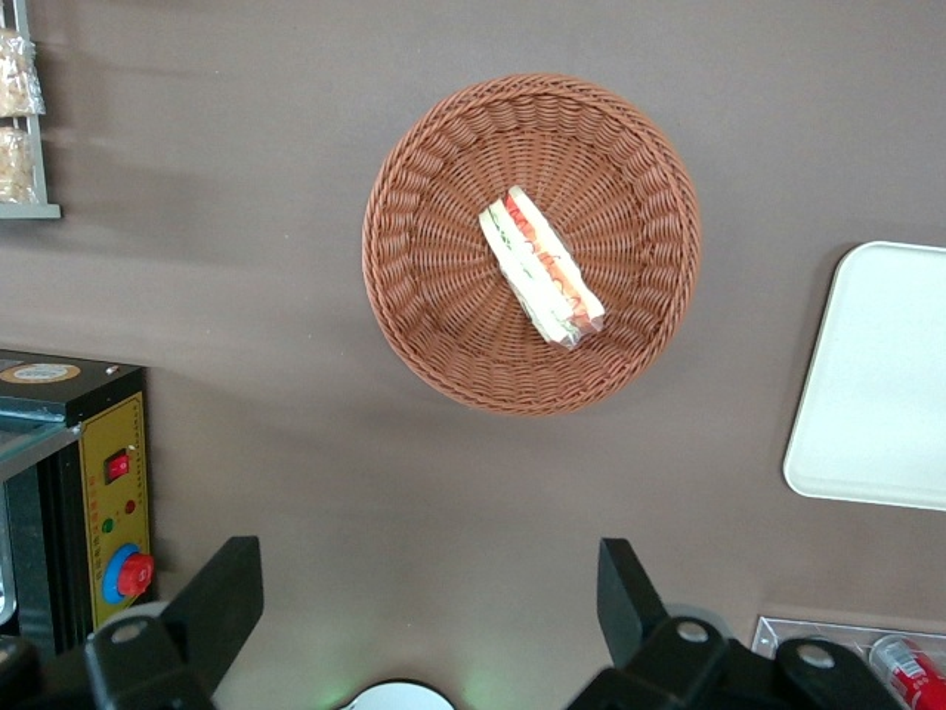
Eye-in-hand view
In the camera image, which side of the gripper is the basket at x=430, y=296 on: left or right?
left
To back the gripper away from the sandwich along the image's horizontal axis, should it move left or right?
left
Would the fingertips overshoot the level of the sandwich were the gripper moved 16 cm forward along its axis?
no
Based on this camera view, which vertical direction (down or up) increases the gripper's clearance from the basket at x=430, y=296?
down
